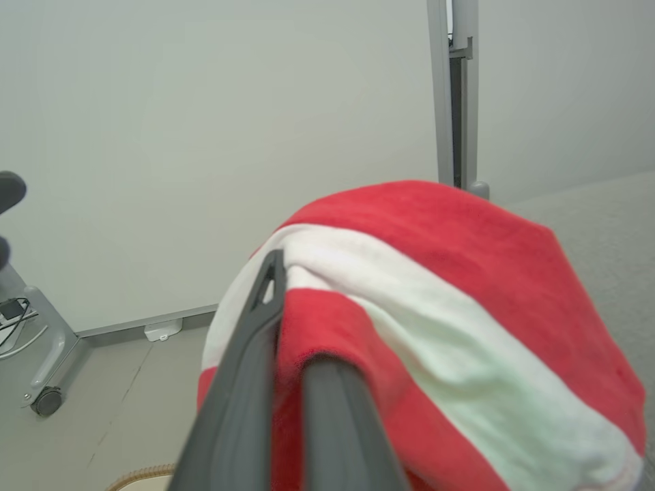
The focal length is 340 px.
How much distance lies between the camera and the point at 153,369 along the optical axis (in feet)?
2.47

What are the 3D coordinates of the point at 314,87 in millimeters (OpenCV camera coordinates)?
(-24, -268, 563)

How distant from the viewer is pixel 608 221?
0.32 metres

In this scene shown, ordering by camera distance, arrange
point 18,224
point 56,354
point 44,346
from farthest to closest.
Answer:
point 44,346 > point 56,354 > point 18,224

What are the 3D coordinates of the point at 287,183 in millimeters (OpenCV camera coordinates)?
(-79, -121, 647)

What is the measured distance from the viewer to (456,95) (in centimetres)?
59.8

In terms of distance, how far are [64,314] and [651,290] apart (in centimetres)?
104.7

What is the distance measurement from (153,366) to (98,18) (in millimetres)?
715

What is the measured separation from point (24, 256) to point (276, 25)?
0.73 meters

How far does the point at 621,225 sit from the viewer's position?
30.7 centimetres

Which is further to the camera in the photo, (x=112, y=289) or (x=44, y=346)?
(x=44, y=346)

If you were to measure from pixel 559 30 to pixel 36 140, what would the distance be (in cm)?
92.8

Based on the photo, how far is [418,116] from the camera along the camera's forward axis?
606mm

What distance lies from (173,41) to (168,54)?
0.02m

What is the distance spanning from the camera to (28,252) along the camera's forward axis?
67.3cm

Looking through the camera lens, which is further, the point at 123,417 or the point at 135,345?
the point at 135,345

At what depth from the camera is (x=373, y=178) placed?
658 mm

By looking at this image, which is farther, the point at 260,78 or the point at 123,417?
the point at 123,417

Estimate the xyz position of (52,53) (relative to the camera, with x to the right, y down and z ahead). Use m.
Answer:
(-0.456, -0.321, 0.490)

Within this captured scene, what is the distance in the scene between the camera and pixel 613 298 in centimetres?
25.2

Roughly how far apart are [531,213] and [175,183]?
1.902 feet

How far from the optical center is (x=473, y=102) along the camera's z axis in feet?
1.98

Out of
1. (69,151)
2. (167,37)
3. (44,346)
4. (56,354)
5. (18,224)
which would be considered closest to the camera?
(167,37)
